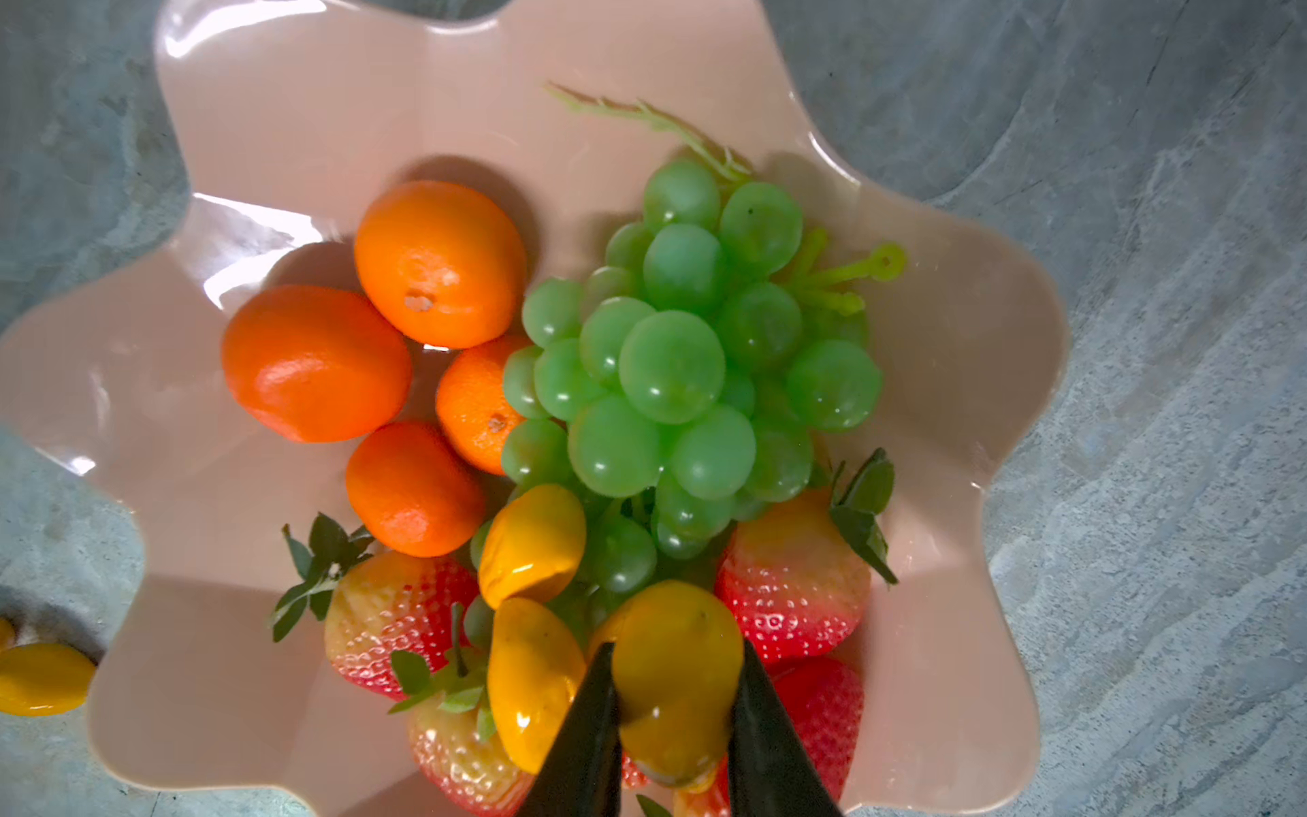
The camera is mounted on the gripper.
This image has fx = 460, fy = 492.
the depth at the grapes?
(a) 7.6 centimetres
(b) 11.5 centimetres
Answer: a
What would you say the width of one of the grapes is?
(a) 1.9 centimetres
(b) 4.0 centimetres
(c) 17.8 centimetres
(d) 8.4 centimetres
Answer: a
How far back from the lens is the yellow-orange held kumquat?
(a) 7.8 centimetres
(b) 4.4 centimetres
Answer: a
